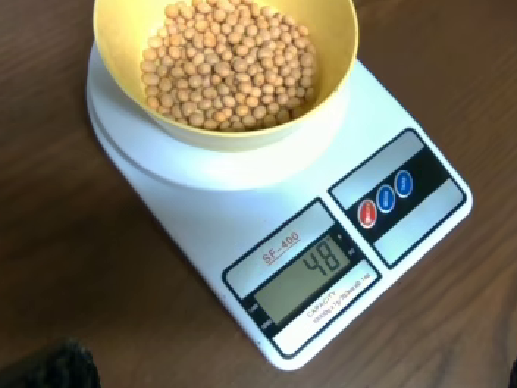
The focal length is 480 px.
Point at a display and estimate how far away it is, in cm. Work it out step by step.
Position in the image: (322, 263)
Endpoints: (264, 309), (340, 248)
Span in the image = sqrt((340 - 264)**2 + (309 - 248)**2) = 97 px
True span ~ 5.1 cm
Depth = focal length * true span / span in the image = 480 * 5.1 / 97 = 25.2 cm
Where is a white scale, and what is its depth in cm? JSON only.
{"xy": [301, 219], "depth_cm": 25.7}
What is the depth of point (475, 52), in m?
0.342
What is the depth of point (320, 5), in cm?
25.2
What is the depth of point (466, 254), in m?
0.288
